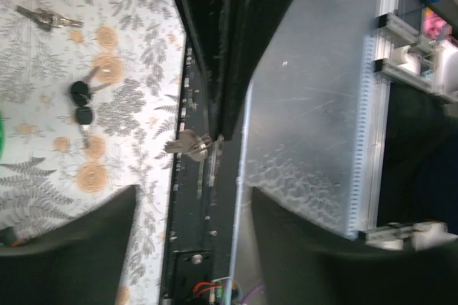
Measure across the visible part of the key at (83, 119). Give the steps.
Real size ≈ 4.3 cm
Opposite edges: (83, 106), (83, 140)
Size in pixels = 140 - 106 = 34 px
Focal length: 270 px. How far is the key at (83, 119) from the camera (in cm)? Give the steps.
Depth = focal length × real size / size in pixels = 270 × 4.3 / 34 = 34.1 cm
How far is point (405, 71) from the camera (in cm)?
70.0
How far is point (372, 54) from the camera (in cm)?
66.7
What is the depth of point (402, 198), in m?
0.841
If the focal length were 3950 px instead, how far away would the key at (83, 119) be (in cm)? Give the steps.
Depth = focal length × real size / size in pixels = 3950 × 4.3 / 34 = 499.6 cm
